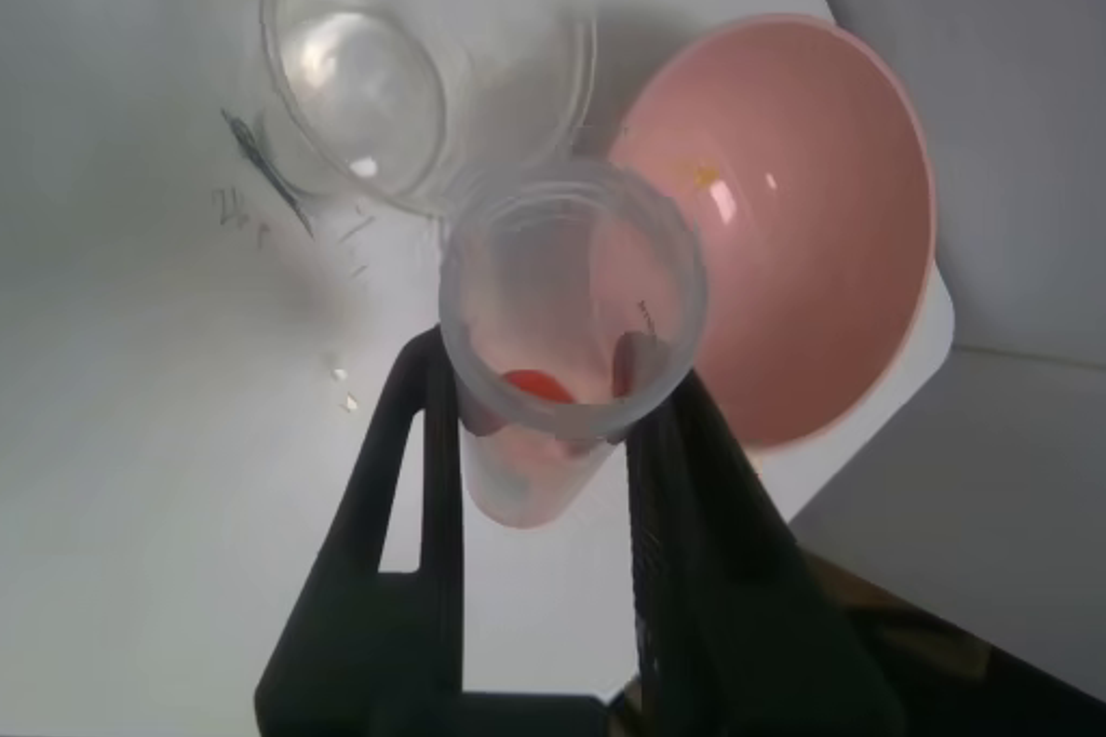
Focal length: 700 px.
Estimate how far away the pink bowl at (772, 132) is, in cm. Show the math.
Physical size ≈ 14.4 cm
Edges: (720, 30), (868, 393)
Size in pixels = √((868 - 720)² + (393 - 30)²) = 392 px
Distance = focal length × physical size / size in pixels = 700 × 14.4 / 392 = 25.7 cm
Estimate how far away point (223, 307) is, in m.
0.25
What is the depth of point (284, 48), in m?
0.24
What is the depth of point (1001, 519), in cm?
49.6
